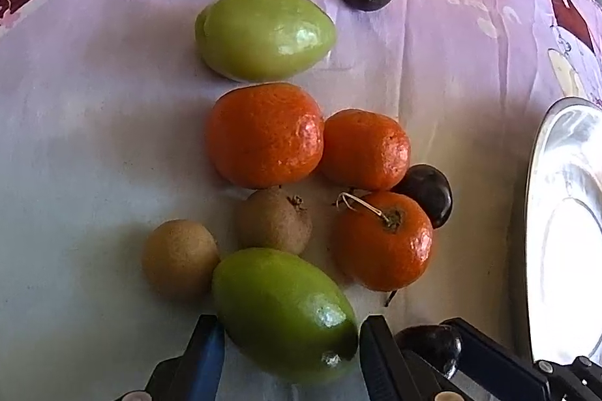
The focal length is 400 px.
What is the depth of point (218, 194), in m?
0.141
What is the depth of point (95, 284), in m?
0.120
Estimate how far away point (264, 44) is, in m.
0.130
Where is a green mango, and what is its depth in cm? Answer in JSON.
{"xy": [284, 313], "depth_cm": 10.6}
